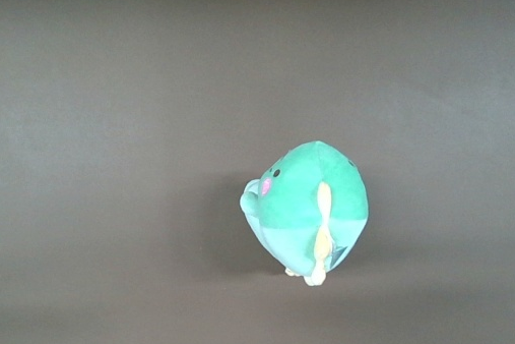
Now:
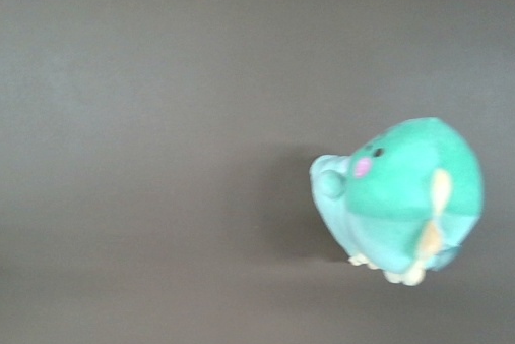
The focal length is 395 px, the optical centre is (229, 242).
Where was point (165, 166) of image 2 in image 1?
[114, 200]
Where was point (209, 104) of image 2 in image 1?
[149, 143]
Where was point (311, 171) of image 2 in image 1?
[242, 195]
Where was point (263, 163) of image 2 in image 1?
[201, 191]
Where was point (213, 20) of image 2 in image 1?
[146, 73]
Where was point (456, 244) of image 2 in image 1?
[347, 245]
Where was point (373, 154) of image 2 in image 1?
[273, 174]
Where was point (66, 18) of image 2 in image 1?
[19, 80]
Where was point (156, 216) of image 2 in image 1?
[110, 245]
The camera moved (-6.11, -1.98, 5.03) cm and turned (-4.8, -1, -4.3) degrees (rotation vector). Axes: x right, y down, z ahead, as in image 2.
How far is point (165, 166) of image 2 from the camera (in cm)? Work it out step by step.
Match in image 1: (114, 200)
Lens distortion: small
Without the rotation = (114, 200) rotated by (4.8, 1, 4.3) degrees = (125, 158)
Parallax in x = 125 - 165 = -40 px
Pixels from centre = 125 - 229 = -104 px
Depth = (focal length · move right - pixels from centre · move ahead) / parallax = (395 · (-6.11) - (-104) · 5.03) / (-40) = (-2413.45 - (-523.12)) / (-40) = -1890.33 / (-40) = 47.3 cm
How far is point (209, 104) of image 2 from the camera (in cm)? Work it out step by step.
Match in image 1: (149, 143)
Lens distortion: small
Without the rotation = (149, 143) rotated by (4.8, 1, 4.3) degrees = (163, 102)
Parallax in x = 163 - 209 = -46 px
Pixels from centre = 163 - 229 = -66 px
Depth = (focal length · move right - pixels from centre · move ahead) / parallax = (395 · (-6.11) - (-66) · 5.03) / (-46) = (-2413.45 - (-331.98)) / (-46) = -2081.47 / (-46) = 45.2 cm
